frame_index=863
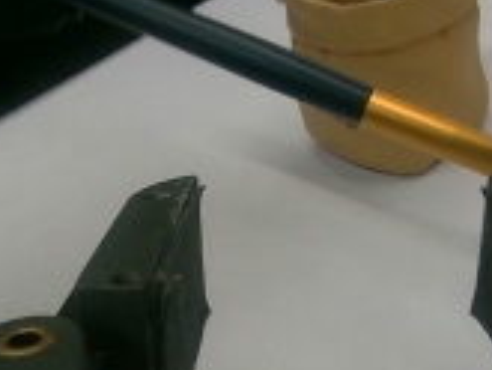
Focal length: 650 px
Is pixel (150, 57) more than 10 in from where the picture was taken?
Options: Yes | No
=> Yes
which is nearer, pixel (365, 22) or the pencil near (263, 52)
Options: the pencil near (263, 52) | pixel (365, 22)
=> the pencil near (263, 52)
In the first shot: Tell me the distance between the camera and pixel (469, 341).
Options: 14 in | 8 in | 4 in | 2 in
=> 8 in
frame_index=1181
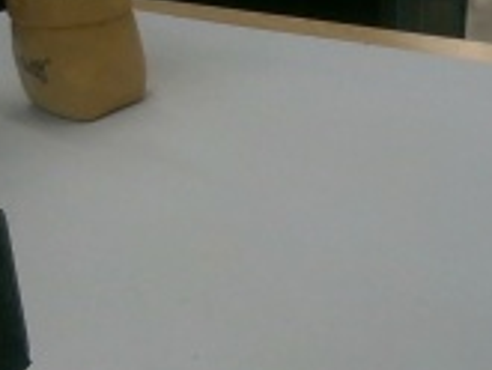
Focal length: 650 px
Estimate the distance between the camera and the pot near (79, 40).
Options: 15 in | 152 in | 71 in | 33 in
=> 15 in
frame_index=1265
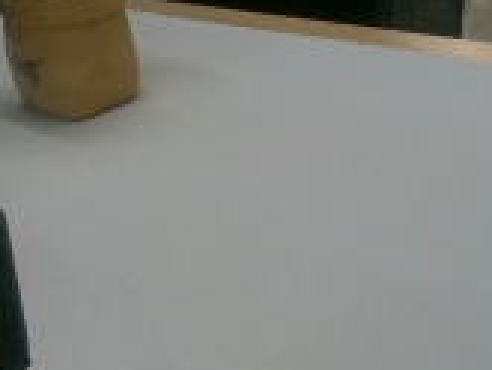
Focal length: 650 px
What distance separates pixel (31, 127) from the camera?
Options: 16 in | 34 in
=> 16 in
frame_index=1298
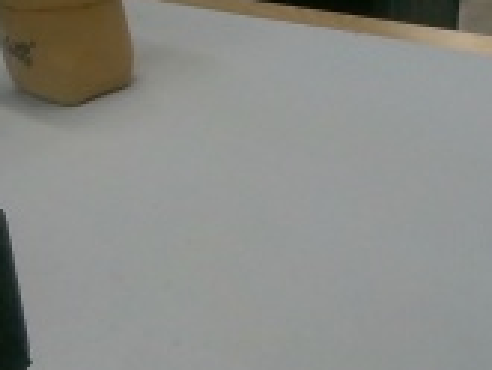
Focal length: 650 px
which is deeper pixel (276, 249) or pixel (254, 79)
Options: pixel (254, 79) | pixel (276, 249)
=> pixel (254, 79)
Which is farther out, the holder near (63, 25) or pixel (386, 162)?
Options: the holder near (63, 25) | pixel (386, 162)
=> the holder near (63, 25)
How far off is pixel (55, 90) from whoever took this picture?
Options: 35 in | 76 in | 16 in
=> 16 in
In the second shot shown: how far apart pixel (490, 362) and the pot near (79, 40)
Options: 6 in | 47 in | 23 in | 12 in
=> 12 in
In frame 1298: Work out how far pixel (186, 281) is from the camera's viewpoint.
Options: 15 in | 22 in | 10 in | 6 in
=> 10 in
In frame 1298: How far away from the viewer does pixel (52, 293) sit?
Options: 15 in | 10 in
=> 10 in
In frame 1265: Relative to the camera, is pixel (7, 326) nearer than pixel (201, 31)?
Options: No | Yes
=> Yes
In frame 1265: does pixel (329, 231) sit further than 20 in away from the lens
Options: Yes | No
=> No
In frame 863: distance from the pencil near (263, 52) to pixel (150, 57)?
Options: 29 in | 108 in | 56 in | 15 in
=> 15 in
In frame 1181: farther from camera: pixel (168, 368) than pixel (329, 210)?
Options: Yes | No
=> No
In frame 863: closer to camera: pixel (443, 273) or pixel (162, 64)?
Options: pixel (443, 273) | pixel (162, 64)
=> pixel (443, 273)
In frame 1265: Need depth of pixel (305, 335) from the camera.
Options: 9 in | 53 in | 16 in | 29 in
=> 9 in
